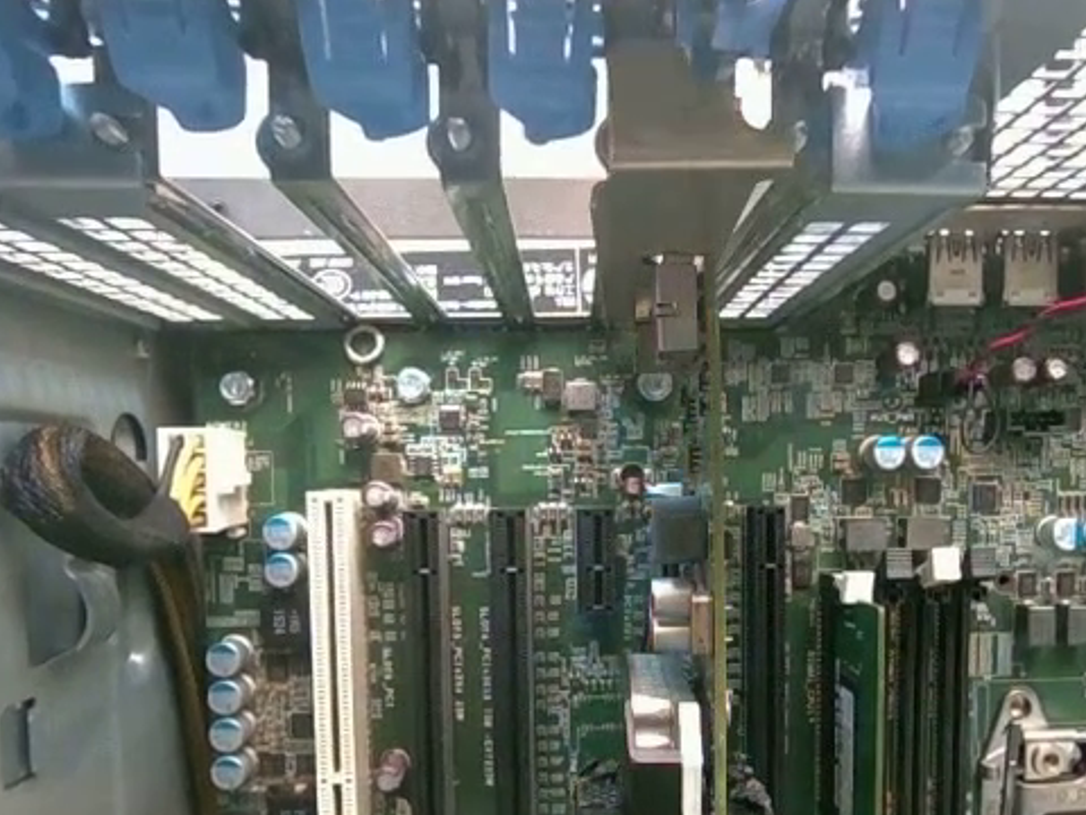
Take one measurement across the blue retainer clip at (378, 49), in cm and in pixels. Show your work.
Physical size ≈ 1.2 cm
Edge pixels: (309, 63), (420, 41)
Size in the image = √((420 − 309)² + (63 − 41)²) = 113 px
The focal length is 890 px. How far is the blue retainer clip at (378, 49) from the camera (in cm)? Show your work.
Depth = focal length × physical size ÷ size in the image = 890 × 1.2 ÷ 113 = 9.5 cm
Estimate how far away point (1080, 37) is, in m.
0.112
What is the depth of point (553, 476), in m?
0.218
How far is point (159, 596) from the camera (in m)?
0.205
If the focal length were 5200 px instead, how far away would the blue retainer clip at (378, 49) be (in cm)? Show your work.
Depth = focal length × physical size ÷ size in the image = 5200 × 1.2 ÷ 113 = 55.2 cm
